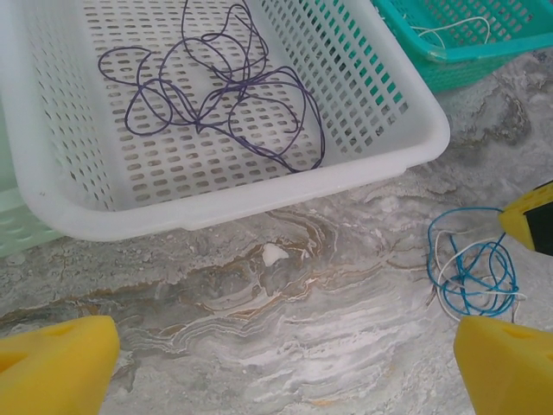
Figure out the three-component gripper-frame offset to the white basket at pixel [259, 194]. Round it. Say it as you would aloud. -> Left by one centimetre, up by zero centimetres and forward by nine centimetres
